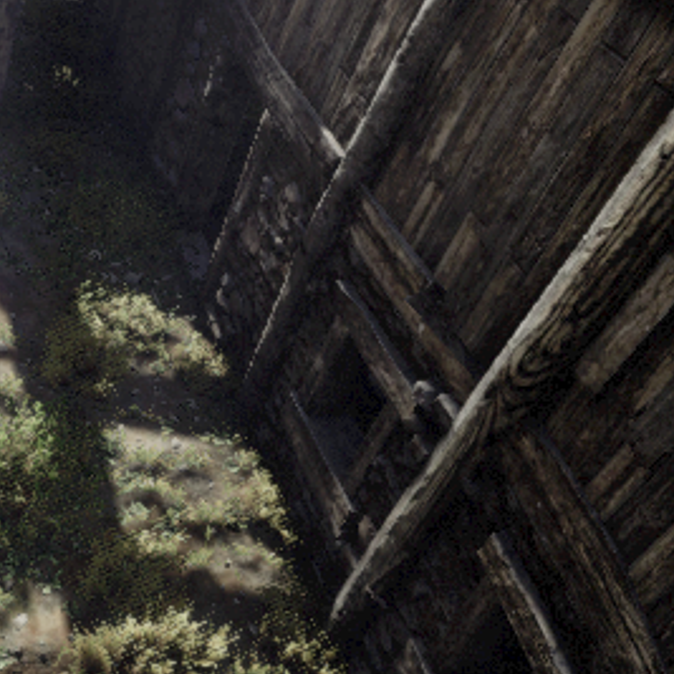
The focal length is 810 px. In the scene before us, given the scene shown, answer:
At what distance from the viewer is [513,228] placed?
5.14m

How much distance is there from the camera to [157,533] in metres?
6.46

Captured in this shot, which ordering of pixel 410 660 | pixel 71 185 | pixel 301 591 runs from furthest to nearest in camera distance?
pixel 71 185 → pixel 301 591 → pixel 410 660

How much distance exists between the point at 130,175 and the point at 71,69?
8.23 feet

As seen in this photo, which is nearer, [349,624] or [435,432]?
[435,432]

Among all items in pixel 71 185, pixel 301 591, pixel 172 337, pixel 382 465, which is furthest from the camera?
pixel 71 185

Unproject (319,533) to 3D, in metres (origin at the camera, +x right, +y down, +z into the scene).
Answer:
(-0.16, 1.65, 6.59)

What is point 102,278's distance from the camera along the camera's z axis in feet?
28.1

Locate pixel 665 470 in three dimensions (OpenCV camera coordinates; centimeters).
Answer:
(163, 68, 409)

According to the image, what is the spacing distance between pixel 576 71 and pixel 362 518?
339 centimetres

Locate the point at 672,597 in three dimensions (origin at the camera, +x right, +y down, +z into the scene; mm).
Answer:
(1634, 1286, 3963)

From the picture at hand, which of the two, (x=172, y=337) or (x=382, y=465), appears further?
(x=172, y=337)

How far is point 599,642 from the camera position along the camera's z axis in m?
4.24

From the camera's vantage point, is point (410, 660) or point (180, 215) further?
point (180, 215)

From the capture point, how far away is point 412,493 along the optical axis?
5524 millimetres

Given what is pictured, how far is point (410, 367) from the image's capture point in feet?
19.4

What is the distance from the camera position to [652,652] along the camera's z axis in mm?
3974

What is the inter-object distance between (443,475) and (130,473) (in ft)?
9.61

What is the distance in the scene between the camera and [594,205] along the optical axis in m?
4.63

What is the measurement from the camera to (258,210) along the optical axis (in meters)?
7.97

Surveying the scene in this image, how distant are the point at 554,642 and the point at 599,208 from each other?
7.95 feet

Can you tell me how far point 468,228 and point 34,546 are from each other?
3926 mm

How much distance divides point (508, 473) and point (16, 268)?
5.62 m
